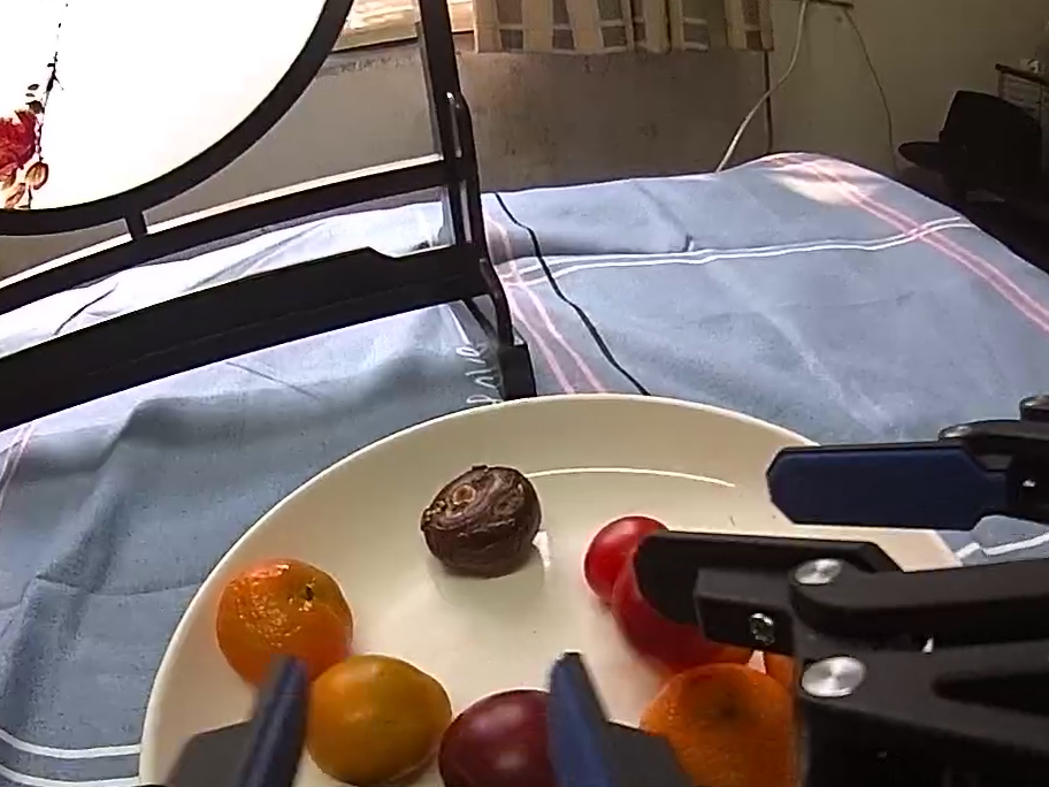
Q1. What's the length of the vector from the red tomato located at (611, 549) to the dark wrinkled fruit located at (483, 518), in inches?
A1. Straight line: 2in.

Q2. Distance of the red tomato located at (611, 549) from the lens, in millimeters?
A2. Somewhere near 219mm.

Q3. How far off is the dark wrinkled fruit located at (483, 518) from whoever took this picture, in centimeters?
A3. It's about 24cm away.

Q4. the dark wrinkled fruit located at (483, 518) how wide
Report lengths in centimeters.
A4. My estimate is 4cm.

